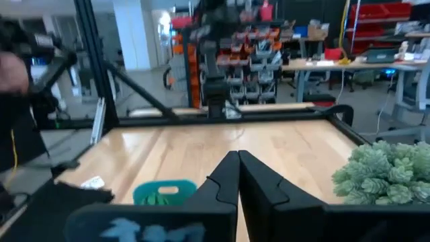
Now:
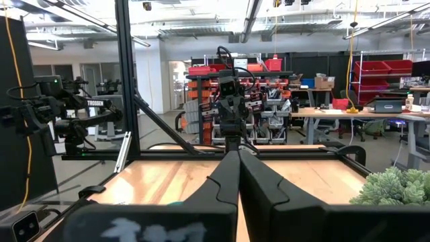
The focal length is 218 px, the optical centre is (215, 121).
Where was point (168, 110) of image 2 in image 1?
[156, 66]
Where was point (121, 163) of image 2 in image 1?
[98, 133]
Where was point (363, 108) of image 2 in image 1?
[355, 58]
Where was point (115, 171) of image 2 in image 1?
[91, 142]
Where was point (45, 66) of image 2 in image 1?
[12, 21]
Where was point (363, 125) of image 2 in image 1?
[354, 75]
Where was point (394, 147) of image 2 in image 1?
[382, 96]
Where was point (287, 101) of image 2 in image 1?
[278, 53]
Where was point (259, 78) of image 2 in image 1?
[249, 28]
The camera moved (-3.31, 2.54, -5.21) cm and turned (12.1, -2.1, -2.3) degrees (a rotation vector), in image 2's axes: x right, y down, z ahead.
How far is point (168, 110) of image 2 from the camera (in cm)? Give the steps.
In image 1: (156, 66)
Lens distortion: small
With the camera's turn undone = (156, 66) rotated by (-12.1, 2.1, 2.3) degrees = (167, 111)
Parallax in x = 167 − 168 = -1 px, too small to triangulate
Depth ≈ 484.8 cm
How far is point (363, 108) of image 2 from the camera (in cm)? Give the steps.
In image 1: (355, 58)
Lens distortion: small
With the camera's turn undone = (355, 58) rotated by (-12.1, 2.1, 2.3) degrees = (363, 110)
Parallax in y = 110 − 108 = 2 px, too small to triangulate
Depth ≈ 241.8 cm
